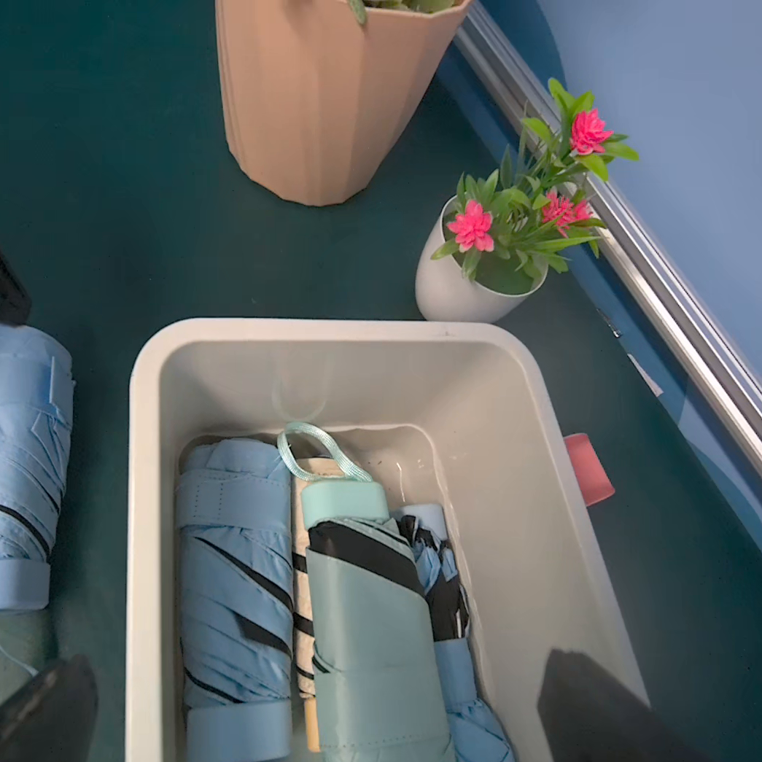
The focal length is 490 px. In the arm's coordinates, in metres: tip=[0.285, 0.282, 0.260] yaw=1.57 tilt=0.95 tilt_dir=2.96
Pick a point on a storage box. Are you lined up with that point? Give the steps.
Storage box: pixel (431, 399)
Going straight down, the gripper lands at: (233, 688)
Gap right in the picture ≈ 0.115 m
Gap up in the picture ≈ 0.161 m
Picture right, in the arm's axes = (cos(yaw), sin(yaw)) = (cos(1.57), sin(1.57)) = (0.001, 1.000)
Picture up, in the arm's axes = (-sin(yaw), cos(yaw)) = (-1.000, 0.001)
Move = gap right · picture right + gap up · picture up = 0.115 · (0.001, 1.000) + 0.161 · (-1.000, 0.001) = (-0.161, 0.115) m
Goal = tip + move = (0.285, 0.282) + (-0.161, 0.115) = (0.124, 0.397) m
Length of the move = √((-0.161)² + 0.115²) = 0.198 m
Lined up (within 0.02 m)? 0.198 ≥ 0.02, so no
